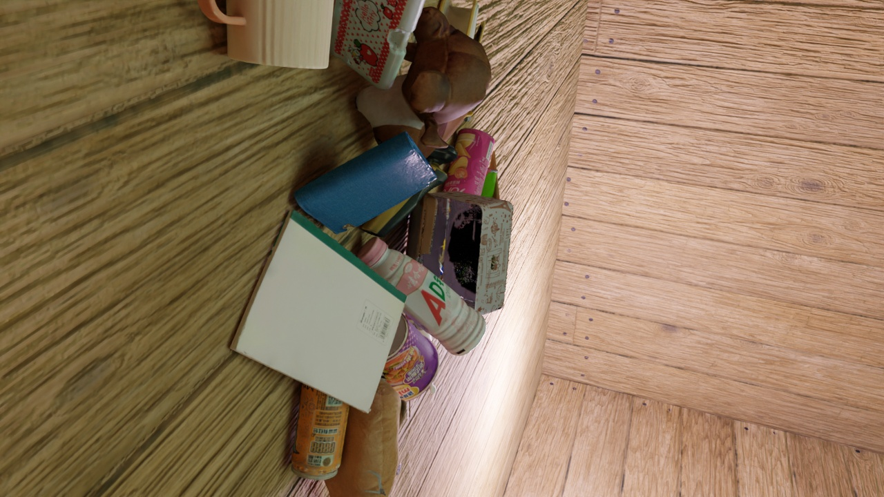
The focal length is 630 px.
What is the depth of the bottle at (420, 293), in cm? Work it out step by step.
Edges: (364, 244), (478, 343)
Actual size parallel to the image plane ≈ 19.9 cm
Apparent size = √((478 - 364)² + (343 - 244)²) = 151 px
Distance from the camera = focal length × actual size / apparent size = 630 × 19.9 / 151 = 83.0 cm
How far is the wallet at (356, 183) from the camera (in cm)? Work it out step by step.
Edges: (309, 215), (421, 151)
Actual size parallel to the image plane ≈ 13.6 cm
Apparent size = √((421 - 309)² + (215 - 151)²) = 129 px
Distance from the camera = focal length × actual size / apparent size = 630 × 13.6 / 129 = 66.4 cm
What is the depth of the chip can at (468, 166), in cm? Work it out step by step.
Edges: (479, 129), (462, 193)
Actual size parallel to the image plane ≈ 11.5 cm
Apparent size = √((479 - 462)² + (193 - 129)²) = 66 px
Distance from the camera = focal length × actual size / apparent size = 630 × 11.5 / 66 = 109.8 cm
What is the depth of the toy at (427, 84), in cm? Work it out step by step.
Edges: (462, 31), (378, 143)
Actual size parallel to the image plane ≈ 15.9 cm
Apparent size = √((462 - 378)² + (143 - 31)²) = 140 px
Distance from the camera = focal length × actual size / apparent size = 630 × 15.9 / 140 = 71.5 cm
